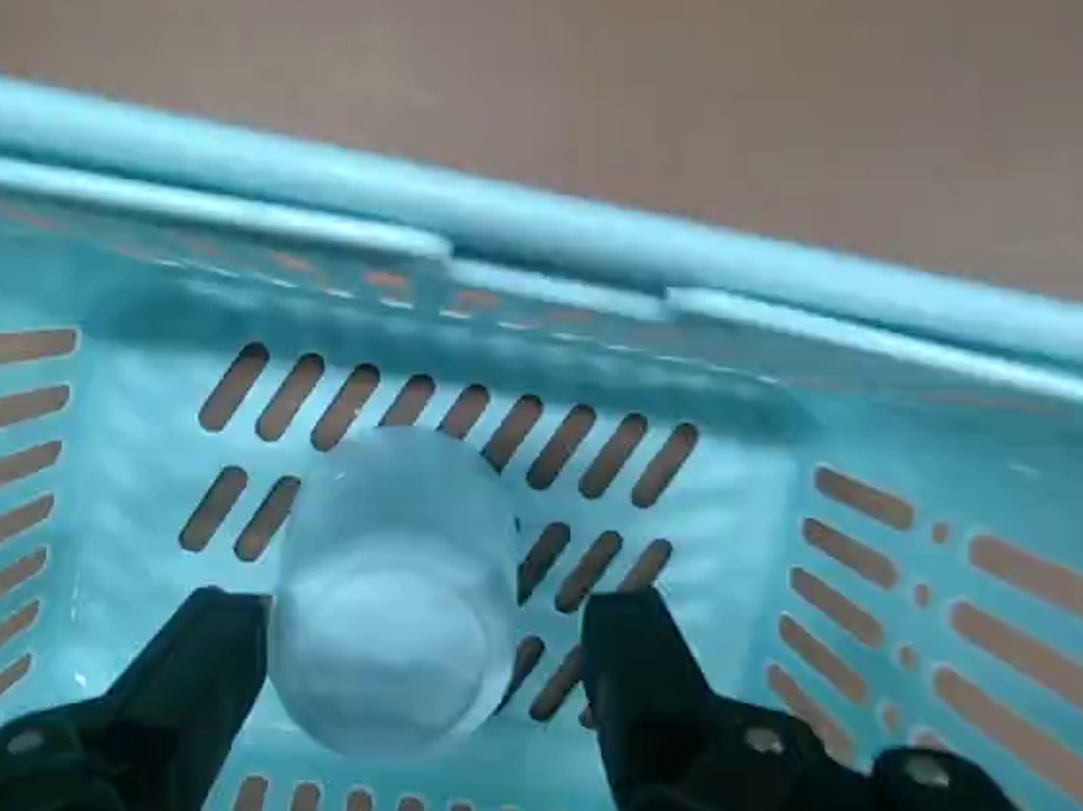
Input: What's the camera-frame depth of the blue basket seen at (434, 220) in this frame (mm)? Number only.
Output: 95
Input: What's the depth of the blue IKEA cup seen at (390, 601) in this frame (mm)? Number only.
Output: 157
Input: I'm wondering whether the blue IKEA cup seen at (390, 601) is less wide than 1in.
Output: No
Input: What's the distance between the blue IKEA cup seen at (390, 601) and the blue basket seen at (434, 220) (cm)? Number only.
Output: 9.3
